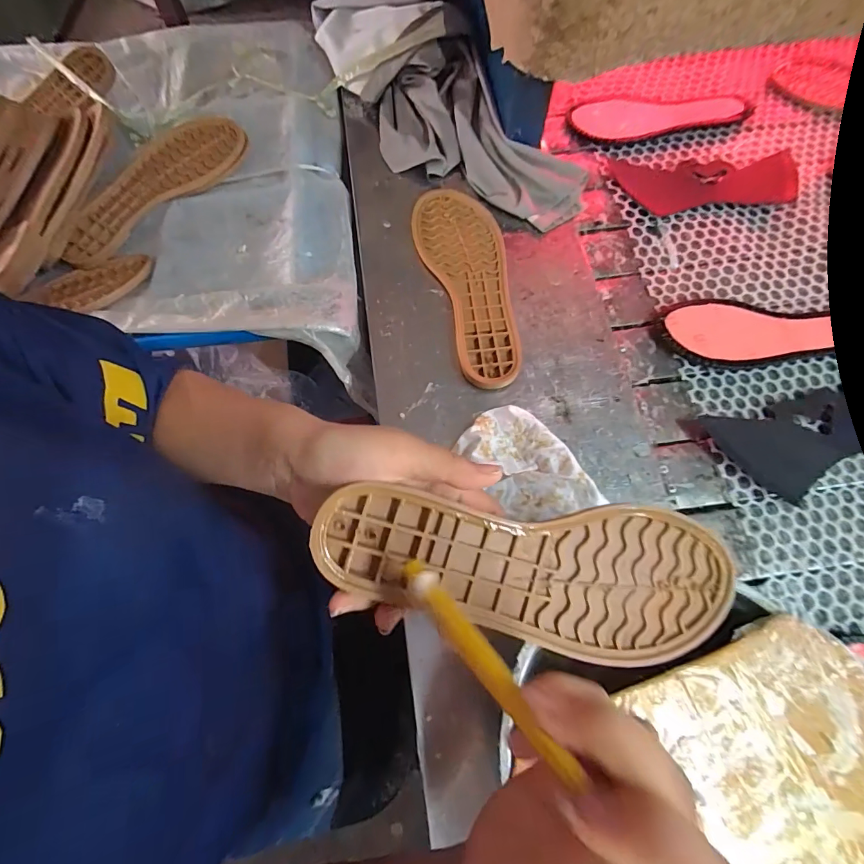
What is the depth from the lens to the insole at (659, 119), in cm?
53.7
